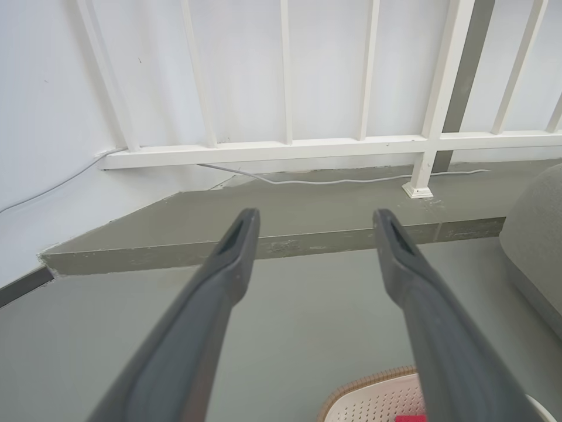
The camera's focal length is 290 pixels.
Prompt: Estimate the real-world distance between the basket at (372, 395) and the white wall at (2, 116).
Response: 82 centimetres

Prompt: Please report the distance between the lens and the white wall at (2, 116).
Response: 57 centimetres

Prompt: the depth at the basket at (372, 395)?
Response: 40 centimetres

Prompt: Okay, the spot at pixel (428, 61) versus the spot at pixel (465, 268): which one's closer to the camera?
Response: the spot at pixel (465, 268)

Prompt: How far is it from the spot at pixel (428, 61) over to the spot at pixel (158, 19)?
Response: 78 centimetres

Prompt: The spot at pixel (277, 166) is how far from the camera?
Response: 101 centimetres

